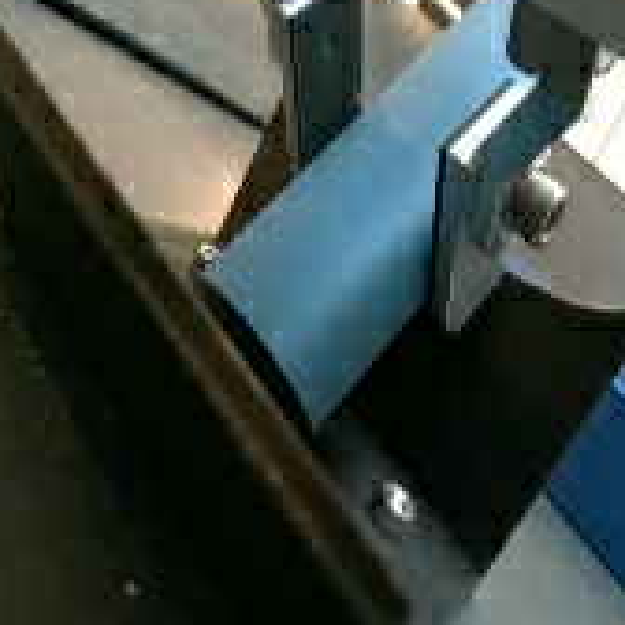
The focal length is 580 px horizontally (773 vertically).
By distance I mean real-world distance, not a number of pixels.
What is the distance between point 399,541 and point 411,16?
1.979 ft

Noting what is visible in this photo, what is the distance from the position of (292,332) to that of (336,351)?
10 millimetres

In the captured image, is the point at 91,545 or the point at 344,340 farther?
the point at 344,340

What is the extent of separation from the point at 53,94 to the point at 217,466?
177 mm

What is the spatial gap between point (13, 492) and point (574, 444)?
0.768 ft

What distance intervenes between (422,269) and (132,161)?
135 mm

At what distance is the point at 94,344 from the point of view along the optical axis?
0.110 meters

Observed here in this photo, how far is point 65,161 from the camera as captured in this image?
92 mm

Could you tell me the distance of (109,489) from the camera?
0.335 ft

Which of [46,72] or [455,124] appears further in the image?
[46,72]

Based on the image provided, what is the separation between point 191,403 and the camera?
0.081m

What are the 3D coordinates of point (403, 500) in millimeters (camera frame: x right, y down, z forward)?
(22, 34, 137)

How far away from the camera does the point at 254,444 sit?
7.3cm

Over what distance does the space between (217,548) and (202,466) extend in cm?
1.4

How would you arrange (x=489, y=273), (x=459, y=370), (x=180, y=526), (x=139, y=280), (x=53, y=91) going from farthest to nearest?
(x=53, y=91)
(x=459, y=370)
(x=489, y=273)
(x=180, y=526)
(x=139, y=280)

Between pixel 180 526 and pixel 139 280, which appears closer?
pixel 139 280

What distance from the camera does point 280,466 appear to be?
0.072m

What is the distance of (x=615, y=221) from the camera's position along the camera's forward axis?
531 millimetres

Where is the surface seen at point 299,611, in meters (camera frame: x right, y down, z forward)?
(-0.002, 0.030, 0.077)

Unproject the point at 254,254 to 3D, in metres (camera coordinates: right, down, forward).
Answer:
(-0.012, -0.009, 0.123)

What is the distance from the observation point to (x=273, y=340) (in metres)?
0.113

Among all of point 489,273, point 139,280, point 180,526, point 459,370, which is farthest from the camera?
point 459,370

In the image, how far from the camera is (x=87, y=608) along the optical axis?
8.4 centimetres
